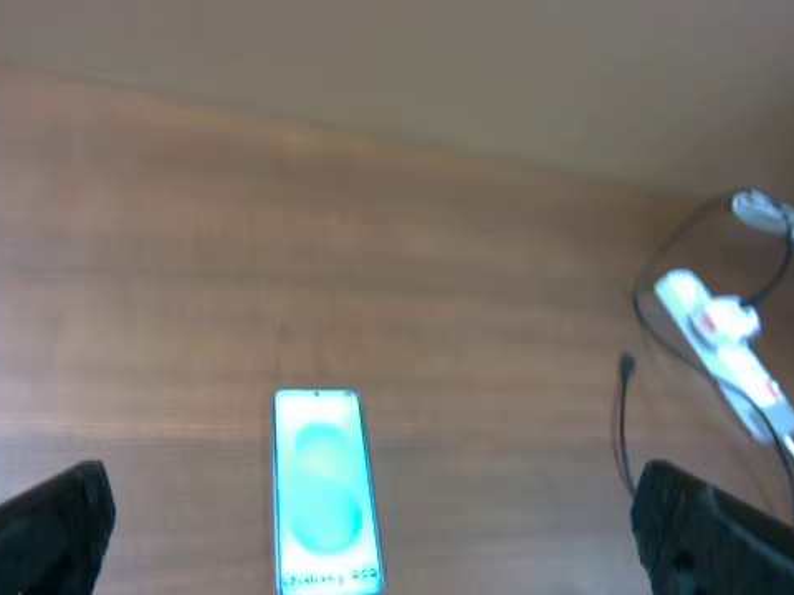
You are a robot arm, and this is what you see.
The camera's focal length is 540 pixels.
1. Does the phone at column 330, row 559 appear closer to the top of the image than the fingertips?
No.
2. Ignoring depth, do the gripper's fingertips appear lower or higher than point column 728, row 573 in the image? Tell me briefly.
In the image, the gripper's fingertips appear higher than point column 728, row 573.
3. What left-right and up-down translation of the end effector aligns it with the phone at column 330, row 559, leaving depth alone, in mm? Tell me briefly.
Approximately 31mm left and 240mm down.
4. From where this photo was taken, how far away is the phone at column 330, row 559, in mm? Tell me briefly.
About 356mm.
